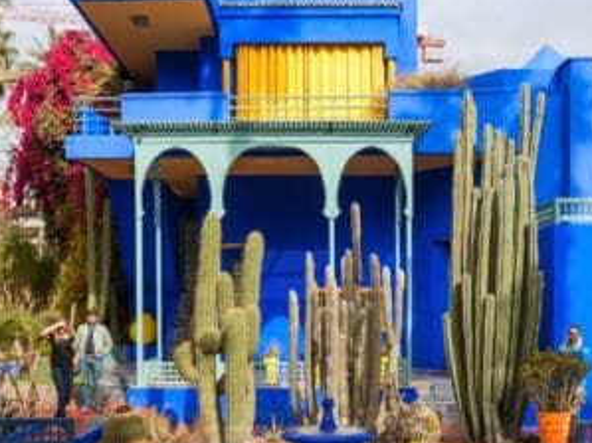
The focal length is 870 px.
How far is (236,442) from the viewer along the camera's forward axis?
33.6 feet

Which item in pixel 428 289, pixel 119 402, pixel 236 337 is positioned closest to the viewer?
pixel 236 337

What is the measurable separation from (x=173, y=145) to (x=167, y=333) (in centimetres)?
421

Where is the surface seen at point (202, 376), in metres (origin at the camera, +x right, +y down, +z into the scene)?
(-1.09, 1.83, 10.13)

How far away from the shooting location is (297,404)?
10.6 m

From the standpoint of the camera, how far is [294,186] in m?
16.4

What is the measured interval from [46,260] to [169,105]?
5596 mm

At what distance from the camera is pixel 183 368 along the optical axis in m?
10.1

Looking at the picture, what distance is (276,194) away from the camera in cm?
1640

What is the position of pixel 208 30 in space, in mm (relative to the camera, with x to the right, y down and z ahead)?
(-1628, -3587, 16855)

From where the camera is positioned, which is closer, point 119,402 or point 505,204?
point 505,204

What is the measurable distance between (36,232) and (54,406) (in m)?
9.96

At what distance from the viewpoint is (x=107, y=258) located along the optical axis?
17212mm

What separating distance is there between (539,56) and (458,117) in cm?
281

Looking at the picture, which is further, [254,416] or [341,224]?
[341,224]

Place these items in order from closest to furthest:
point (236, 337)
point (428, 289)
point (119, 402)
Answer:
point (236, 337)
point (119, 402)
point (428, 289)

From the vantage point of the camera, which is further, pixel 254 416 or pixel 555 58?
pixel 555 58

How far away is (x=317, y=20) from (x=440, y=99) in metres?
3.03

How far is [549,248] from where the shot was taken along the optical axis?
12896 millimetres

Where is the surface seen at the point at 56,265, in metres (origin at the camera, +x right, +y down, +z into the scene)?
(-5.08, 0.97, 18.66)

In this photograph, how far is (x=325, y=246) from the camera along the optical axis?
1640 centimetres

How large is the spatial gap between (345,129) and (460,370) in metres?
4.82

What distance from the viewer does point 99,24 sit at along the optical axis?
16185 millimetres
